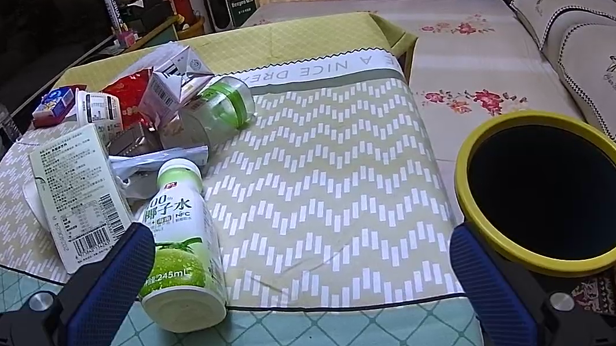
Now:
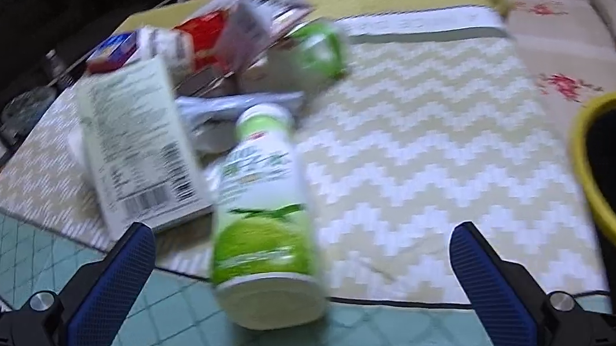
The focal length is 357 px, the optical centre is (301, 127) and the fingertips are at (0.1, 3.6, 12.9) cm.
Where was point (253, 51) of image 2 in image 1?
[168, 112]
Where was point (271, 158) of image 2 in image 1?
[178, 204]
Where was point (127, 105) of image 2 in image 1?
[70, 164]
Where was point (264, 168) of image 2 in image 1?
[174, 212]
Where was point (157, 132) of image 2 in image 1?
[95, 186]
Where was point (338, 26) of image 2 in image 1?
[243, 81]
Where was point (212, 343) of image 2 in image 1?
out of view
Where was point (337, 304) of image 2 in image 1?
[237, 311]
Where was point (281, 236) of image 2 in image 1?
[184, 261]
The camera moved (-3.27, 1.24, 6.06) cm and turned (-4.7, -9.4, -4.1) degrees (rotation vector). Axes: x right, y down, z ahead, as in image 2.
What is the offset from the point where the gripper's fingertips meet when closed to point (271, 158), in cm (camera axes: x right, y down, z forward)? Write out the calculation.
Match in image 1: (178, 204)
Lens distortion: too large to triangulate
Estimated depth ≈ 18.8 cm
Right of the camera = (x − centre x) × depth ÷ focal length = (271 − 301) × 18.8 ÷ 357 = -1.6 cm
Down from the camera = (y − centre y) × depth ÷ focal length = (158 − 127) × 18.8 ÷ 357 = 1.6 cm
From the fingertips = (right, down, depth) − fingertips = (-1.6, 1.6, 18.8) − (0.1, 3.6, 12.9) = (-1.7, -2.0, 5.9) cm
If I closed now, would that point be between the fingertips? no
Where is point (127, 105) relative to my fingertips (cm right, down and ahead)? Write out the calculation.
Match in image 1: (70, 164)
Lens distortion: too large to triangulate
Estimated depth ≈ 22.2 cm
Right of the camera ≈ -11.8 cm
Down from the camera ≈ -1.5 cm
From the fingertips = (right, down, depth) − fingertips = (-11.8, -1.5, 22.2) − (0.1, 3.6, 12.9) = (-11.9, -5.1, 9.3) cm
If I closed now, would that point be between the fingertips? no
